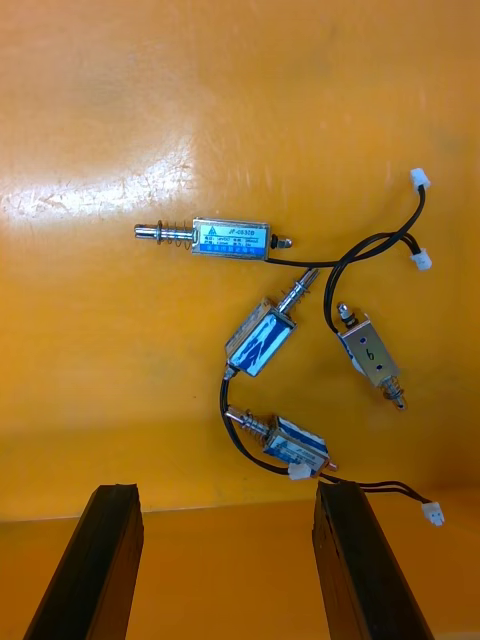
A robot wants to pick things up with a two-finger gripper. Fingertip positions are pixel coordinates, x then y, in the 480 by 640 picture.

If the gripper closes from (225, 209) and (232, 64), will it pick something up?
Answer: No

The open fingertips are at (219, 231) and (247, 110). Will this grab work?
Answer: No

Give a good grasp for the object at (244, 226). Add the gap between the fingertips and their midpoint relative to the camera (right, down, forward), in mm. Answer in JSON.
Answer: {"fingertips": [[226, 280], [236, 191]], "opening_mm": 37, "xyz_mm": [0, -30, 162]}

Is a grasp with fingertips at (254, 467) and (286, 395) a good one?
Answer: Yes

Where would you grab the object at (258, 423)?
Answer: [[255, 462], [288, 401]]

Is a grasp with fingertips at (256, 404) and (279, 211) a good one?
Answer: No

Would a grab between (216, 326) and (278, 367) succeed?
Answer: Yes

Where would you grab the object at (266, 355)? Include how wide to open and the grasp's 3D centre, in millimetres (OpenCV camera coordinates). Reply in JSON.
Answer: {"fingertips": [[314, 398], [381, 262]], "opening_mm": 68, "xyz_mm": [51, 11, 174]}

